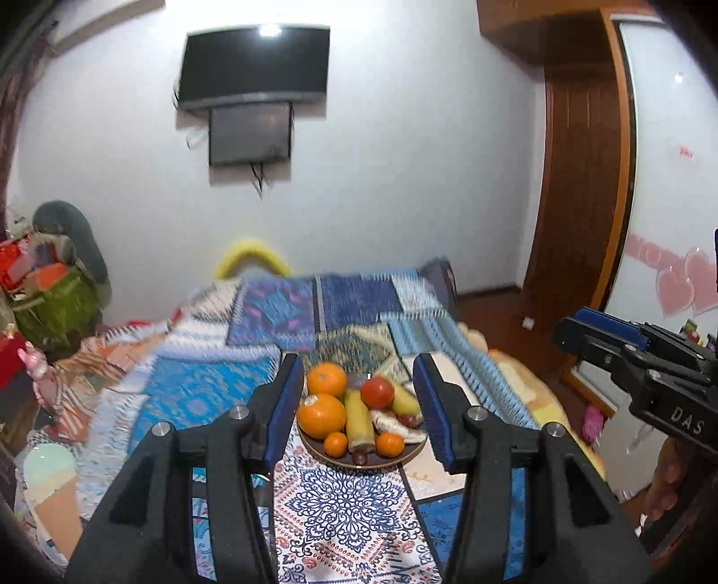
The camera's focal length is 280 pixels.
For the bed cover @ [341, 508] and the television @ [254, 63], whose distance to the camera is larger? the television
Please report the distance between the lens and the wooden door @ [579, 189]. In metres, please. around 1.411 meters
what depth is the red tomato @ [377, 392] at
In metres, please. around 0.370 meters
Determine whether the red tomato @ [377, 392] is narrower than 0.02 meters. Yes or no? no
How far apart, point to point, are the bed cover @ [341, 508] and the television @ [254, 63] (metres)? around 1.520 meters
